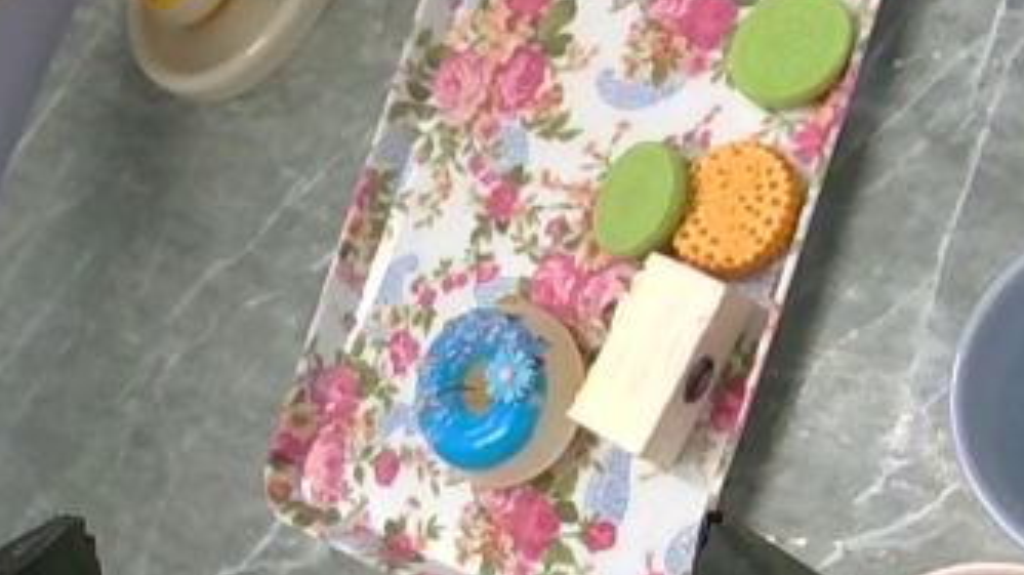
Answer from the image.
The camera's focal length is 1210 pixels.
Find the depth of the orange cookie at column 745, row 195.
about 42.0 cm
In this image, is the orange cookie at column 745, row 195 narrower than 6 cm? Yes or no?
yes
Estimate the true distance between the floral tray at column 582, row 1 and the blue donut at column 487, row 339.
about 15.7 cm
